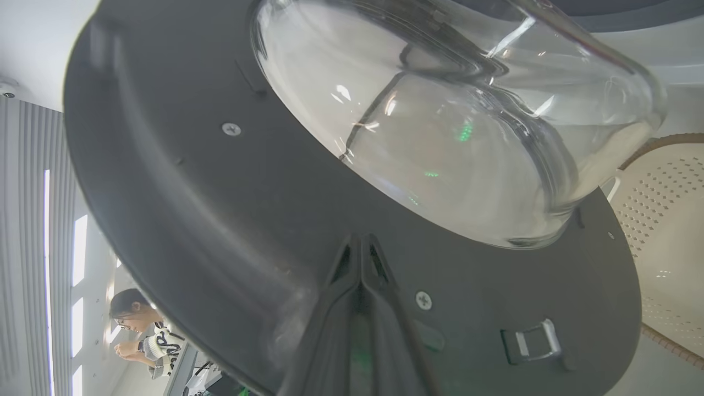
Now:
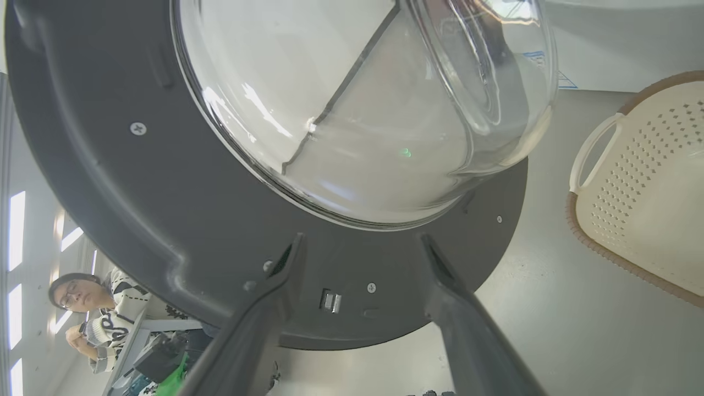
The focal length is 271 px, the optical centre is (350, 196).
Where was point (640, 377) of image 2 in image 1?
out of view
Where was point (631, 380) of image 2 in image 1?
out of view
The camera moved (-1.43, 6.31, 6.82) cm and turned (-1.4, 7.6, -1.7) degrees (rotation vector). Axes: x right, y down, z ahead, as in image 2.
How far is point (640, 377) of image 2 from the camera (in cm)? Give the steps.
In image 1: out of view, so can't triangulate
Estimated depth ≈ 30.9 cm
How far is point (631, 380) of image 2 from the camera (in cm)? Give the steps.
In image 1: out of view, so can't triangulate
Estimated depth ≈ 31.5 cm
